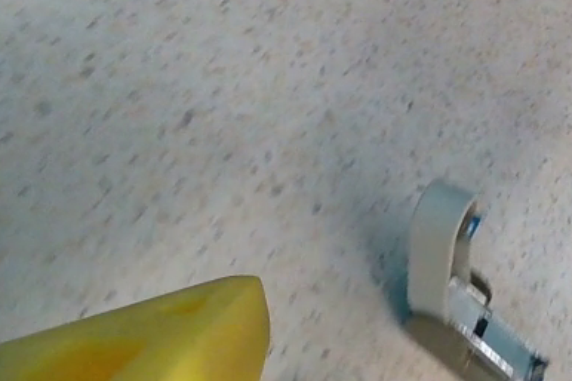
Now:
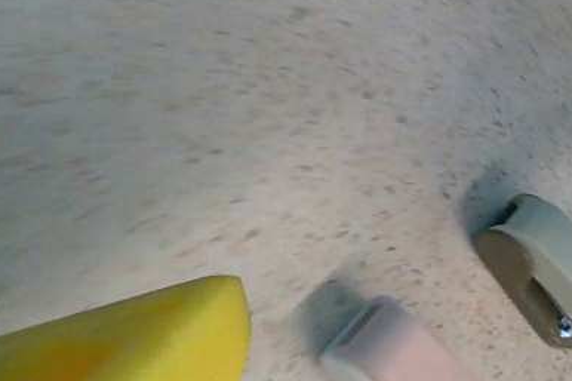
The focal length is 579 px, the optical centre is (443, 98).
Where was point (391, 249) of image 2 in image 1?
[325, 355]
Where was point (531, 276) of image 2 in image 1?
[476, 350]
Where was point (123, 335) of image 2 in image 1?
on the gripper
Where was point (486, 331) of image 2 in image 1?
out of view
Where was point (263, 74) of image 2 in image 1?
[154, 196]
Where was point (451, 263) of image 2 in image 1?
[392, 352]
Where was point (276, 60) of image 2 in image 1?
[167, 176]
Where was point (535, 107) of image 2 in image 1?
[458, 161]
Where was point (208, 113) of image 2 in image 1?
[95, 255]
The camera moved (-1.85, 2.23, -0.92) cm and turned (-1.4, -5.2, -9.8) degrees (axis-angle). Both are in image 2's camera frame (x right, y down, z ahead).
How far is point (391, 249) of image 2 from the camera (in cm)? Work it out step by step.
Match in image 1: (325, 355)
Lens distortion: small
Corrected for the turn = (325, 355) rotated by (1.4, 5.2, 9.8) degrees = (340, 315)
Shift in y = 315 - 249 = 66 px
Pixels from centre = 315 - 98 = 217 px
Depth = (focal length · move down - pixels from centre · move ahead) / shift = (579 · 2.23 - 217 · (-0.92)) / 66 = (1291.17 - (-199.64)) / 66 = 1490.81 / 66 = 22.6 cm
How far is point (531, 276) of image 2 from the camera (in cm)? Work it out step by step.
Match in image 1: (476, 350)
Lens distortion: small
Corrected for the turn = (476, 350) rotated by (1.4, 5.2, 9.8) degrees = (486, 341)
Shift in y = 341 - 276 = 65 px
Pixels from centre = 341 - 98 = 243 px
Depth = (focal length · move down - pixels from centre · move ahead) / shift = (579 · 2.23 - 243 · (-0.92)) / 65 = (1291.17 - (-223.56)) / 65 = 1514.73 / 65 = 23.3 cm
